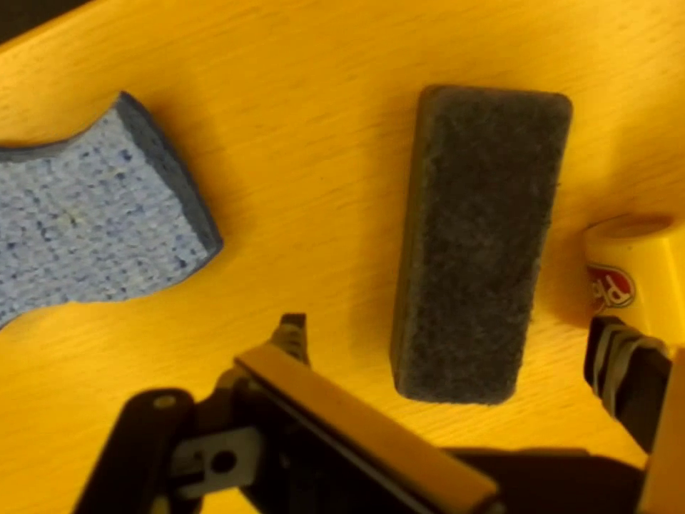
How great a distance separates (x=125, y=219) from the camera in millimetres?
193

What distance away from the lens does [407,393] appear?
0.217 metres

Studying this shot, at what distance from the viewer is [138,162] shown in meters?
0.183

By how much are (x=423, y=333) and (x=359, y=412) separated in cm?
11.6

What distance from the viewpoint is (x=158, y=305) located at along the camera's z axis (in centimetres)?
23.1

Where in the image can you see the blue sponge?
(47, 228)

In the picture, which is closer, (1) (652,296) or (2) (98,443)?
(1) (652,296)

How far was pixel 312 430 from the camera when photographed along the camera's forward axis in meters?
0.089

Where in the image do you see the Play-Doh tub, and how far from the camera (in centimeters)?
(643, 275), 19.6 centimeters

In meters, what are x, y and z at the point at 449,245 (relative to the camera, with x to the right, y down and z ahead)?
(0.040, -0.004, 0.193)

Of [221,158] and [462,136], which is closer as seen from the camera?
[462,136]

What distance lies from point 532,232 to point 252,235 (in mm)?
112

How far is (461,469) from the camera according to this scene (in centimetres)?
7.5

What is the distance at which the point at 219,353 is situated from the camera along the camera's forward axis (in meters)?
0.241

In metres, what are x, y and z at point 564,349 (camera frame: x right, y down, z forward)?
(0.107, 0.044, 0.249)

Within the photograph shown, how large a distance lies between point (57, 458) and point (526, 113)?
263 mm

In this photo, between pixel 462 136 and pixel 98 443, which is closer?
pixel 462 136

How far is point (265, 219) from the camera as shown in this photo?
0.219 metres

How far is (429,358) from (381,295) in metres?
0.038
